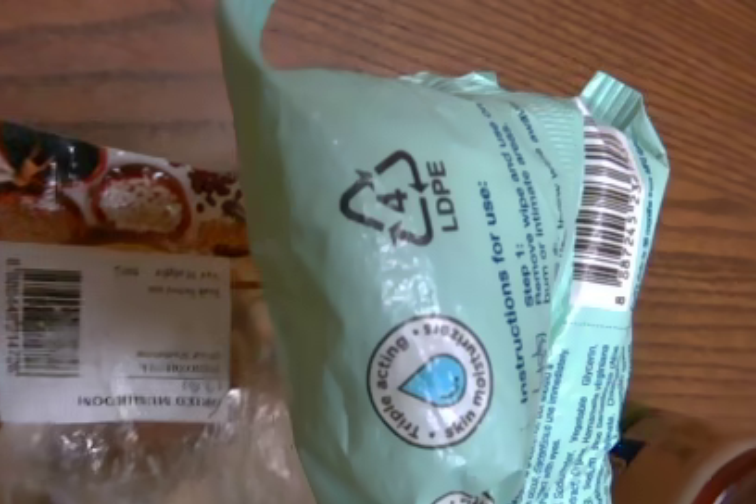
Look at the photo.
<question>Bucketing x into two bins where bin 0 is the right half, which does the barcode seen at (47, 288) fall in, column 1 or column 0?</question>
<answer>column 1</answer>
<question>If a pan meant to centre the barcode went the wrong way, which edge of the view would the barcode drift toward, right or left?</question>
<answer>left</answer>
<question>If the barcode were picked up and set down right beside the mint-green packet seen at (454, 195), would it have moved mostly away from the camera or toward the camera?</question>
<answer>toward the camera</answer>
<question>If depth keying removed only the more distant of the barcode and the mint-green packet seen at (454, 195), would the mint-green packet seen at (454, 195) disappear from the picture?</question>
<answer>no</answer>
